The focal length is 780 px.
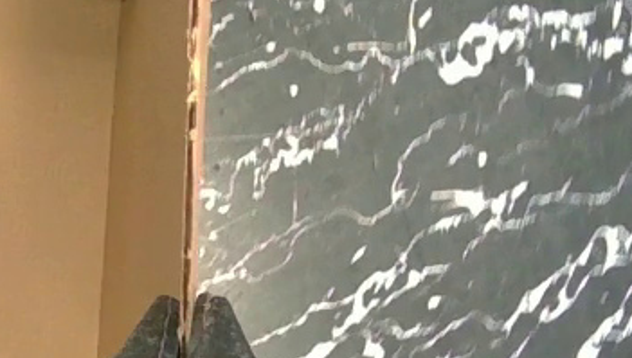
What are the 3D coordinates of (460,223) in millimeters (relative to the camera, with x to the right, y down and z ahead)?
(85, 28, 482)

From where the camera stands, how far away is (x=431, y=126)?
469 mm

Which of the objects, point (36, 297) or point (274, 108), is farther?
point (274, 108)

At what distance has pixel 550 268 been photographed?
1.667ft

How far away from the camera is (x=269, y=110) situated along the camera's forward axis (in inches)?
17.00

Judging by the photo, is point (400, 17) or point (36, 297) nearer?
point (36, 297)

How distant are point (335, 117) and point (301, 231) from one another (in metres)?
0.067

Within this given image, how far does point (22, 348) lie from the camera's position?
0.390 metres

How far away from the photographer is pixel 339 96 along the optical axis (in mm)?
446

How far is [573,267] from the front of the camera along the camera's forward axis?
1.688 feet

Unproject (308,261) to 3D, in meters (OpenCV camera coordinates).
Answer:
(-0.005, 0.048, 0.449)

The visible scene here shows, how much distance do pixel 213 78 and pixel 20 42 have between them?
101 millimetres

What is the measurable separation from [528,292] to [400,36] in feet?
0.593

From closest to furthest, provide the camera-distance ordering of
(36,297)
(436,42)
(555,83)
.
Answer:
(36,297) → (436,42) → (555,83)

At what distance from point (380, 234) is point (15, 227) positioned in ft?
0.678

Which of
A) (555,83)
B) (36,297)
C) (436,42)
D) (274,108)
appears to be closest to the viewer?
(36,297)

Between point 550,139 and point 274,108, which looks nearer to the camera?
point 274,108

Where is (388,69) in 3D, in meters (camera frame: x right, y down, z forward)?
(0.039, -0.062, 0.455)

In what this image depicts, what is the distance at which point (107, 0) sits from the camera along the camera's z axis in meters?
0.388

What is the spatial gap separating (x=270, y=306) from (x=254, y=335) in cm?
1.9

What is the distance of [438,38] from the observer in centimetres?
46.5

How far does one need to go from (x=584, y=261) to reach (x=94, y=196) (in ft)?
1.025

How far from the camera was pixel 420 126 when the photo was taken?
0.466 meters
